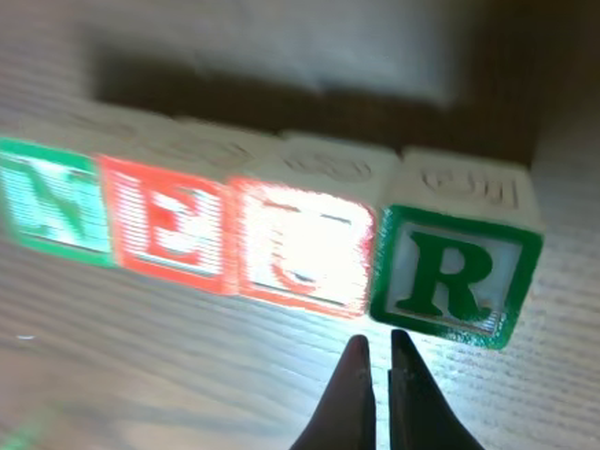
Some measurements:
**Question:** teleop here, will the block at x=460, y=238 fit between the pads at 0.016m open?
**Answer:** nope

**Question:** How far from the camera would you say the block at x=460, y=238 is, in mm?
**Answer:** roughly 82mm

